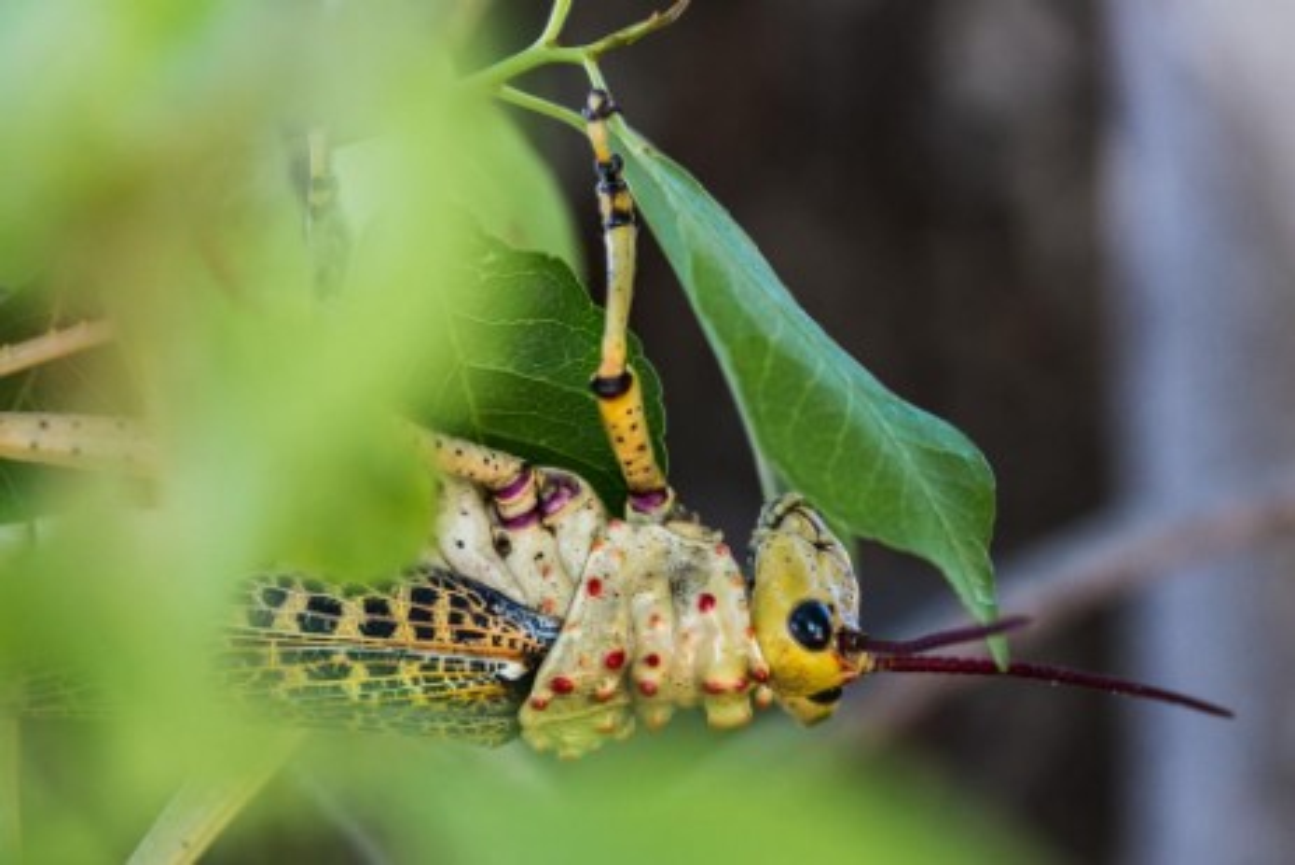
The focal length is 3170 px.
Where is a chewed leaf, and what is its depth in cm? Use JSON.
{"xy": [818, 393], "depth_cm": 17.2}
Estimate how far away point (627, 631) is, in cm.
22.0
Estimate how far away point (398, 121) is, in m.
0.114
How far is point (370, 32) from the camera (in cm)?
11.6
